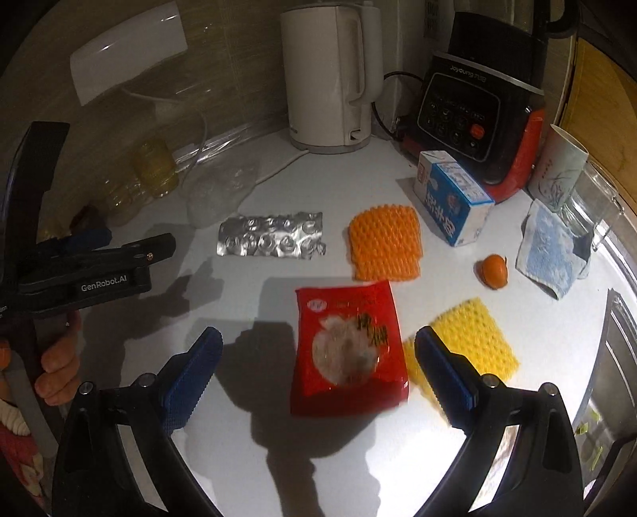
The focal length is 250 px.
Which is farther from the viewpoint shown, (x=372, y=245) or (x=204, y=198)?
(x=204, y=198)

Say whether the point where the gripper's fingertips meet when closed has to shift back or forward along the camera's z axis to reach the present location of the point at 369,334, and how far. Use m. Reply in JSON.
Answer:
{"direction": "forward", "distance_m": 0.062}

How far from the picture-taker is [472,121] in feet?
0.742

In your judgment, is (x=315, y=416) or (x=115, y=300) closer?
(x=315, y=416)

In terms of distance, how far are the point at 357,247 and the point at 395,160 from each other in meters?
0.213

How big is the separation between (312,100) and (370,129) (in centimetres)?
11.6

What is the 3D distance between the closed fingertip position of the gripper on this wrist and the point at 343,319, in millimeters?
79

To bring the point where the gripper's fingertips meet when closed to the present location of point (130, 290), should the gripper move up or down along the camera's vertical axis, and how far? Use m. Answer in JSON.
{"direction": "up", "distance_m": 0.022}

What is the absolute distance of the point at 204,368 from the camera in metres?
0.090

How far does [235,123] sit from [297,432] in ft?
1.628

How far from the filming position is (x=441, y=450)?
0.437ft

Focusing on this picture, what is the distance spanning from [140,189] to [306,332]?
365mm

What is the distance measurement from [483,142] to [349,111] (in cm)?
19.4

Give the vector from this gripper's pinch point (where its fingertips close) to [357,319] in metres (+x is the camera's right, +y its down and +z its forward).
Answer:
(0.033, 0.011, 0.074)

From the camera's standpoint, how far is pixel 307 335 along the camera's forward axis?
200 mm

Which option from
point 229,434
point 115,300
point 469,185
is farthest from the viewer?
point 115,300

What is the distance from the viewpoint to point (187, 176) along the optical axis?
1.245 ft

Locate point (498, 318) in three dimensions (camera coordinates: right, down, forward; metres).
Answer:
(0.181, 0.055, 0.192)

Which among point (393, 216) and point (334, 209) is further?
point (334, 209)

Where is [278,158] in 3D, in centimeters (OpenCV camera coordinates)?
(-6.5, -17.4, 37.8)

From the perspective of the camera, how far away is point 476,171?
25.5cm

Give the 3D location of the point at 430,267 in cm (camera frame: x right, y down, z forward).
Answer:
(11.6, 0.5, 23.5)

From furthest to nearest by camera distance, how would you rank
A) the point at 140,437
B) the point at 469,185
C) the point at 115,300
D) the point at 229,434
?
the point at 115,300
the point at 469,185
the point at 229,434
the point at 140,437

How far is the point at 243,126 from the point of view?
16.55 inches

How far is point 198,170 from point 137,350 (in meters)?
0.324

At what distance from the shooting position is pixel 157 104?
284 millimetres

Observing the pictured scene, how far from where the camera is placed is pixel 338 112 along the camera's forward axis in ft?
1.030
